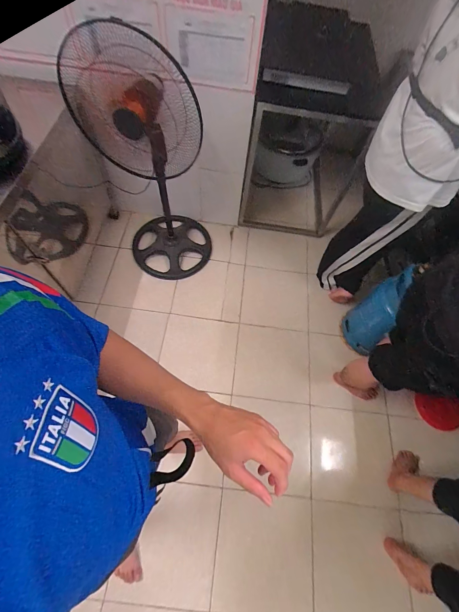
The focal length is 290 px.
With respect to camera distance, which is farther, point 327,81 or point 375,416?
point 375,416

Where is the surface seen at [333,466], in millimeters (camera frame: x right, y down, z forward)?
(476, 734, 1307)

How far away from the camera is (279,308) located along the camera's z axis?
1693mm

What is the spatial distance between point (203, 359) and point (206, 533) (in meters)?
0.745

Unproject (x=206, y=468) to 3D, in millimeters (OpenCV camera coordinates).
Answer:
(-103, 725, 1271)

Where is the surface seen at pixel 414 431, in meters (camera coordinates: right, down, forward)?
(0.961, 0.649, 1.479)

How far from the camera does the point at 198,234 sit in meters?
1.805

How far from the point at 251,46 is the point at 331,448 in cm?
172.1

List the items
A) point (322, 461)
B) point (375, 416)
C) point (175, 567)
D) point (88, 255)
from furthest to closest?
1. point (88, 255)
2. point (375, 416)
3. point (322, 461)
4. point (175, 567)

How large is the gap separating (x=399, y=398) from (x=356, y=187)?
123.4 cm

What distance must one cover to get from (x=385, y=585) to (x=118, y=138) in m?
2.006

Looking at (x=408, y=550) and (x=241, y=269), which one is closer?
(x=408, y=550)

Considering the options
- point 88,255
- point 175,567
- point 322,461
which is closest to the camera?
point 175,567

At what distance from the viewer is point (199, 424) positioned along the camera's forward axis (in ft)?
1.245

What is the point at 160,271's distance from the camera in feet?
5.559

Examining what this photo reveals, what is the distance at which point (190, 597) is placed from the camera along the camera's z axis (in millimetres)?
1091

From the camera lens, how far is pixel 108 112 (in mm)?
994

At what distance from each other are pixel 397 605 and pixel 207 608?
721mm

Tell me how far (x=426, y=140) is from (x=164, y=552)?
1738 millimetres

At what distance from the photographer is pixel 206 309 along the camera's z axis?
1.649 metres

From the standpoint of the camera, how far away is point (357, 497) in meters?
1.262

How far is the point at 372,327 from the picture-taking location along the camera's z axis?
149.5cm
